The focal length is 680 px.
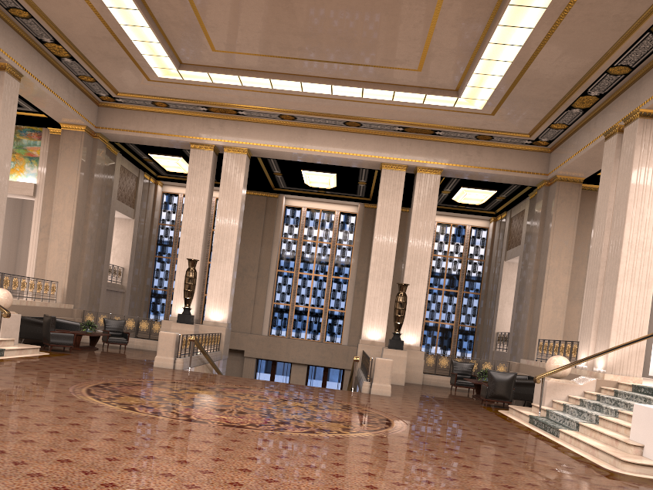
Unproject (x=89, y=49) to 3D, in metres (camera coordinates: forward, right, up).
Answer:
(16.99, -5.75, 4.68)

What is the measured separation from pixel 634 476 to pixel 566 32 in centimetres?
857

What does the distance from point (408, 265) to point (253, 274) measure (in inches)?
342

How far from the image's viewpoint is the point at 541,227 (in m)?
20.4

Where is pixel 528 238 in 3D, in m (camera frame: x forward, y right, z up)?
(22.01, 6.38, 0.18)

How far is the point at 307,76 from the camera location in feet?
57.4

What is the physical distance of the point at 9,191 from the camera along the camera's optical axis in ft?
68.2

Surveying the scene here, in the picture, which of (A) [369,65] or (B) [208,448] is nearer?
(B) [208,448]

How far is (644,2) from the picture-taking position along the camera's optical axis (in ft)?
39.7

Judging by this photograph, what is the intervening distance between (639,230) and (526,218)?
8859 mm

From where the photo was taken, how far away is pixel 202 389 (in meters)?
11.8

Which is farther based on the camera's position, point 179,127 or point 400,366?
point 179,127

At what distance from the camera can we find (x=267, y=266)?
1071 inches

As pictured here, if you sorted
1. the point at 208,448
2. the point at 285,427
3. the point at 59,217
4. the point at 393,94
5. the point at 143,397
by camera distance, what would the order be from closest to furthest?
the point at 208,448
the point at 285,427
the point at 143,397
the point at 393,94
the point at 59,217

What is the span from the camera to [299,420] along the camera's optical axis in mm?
9430

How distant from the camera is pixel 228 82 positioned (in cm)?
1822

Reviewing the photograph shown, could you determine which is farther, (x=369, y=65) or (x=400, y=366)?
(x=400, y=366)

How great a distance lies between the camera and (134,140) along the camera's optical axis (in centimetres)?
2145

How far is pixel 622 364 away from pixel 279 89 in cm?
1063

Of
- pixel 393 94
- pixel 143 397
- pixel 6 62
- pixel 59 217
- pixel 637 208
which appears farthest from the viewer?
pixel 59 217

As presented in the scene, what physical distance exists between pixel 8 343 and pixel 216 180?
557 inches

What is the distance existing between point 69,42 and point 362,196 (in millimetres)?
12987

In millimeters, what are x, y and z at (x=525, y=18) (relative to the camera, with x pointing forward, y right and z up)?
(13057, 3568, 4037)
